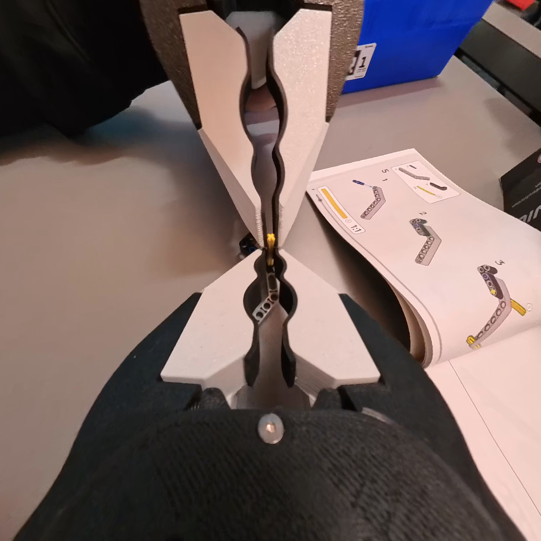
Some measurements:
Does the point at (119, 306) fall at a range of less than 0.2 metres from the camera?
yes
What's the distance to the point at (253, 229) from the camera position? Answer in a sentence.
The estimated depth of the point at (253, 229) from the camera is 0.13 metres.
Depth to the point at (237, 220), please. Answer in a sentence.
Looking through the camera, the point at (237, 220) is about 0.19 metres away.
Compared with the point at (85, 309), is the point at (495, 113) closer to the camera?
no
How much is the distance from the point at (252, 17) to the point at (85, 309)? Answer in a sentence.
A straight line from the point at (252, 17) to the point at (85, 309) would be 0.20 metres long.
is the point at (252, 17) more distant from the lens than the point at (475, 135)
no
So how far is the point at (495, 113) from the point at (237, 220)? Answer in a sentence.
The straight-line distance between the point at (495, 113) and the point at (237, 220) is 0.32 metres.
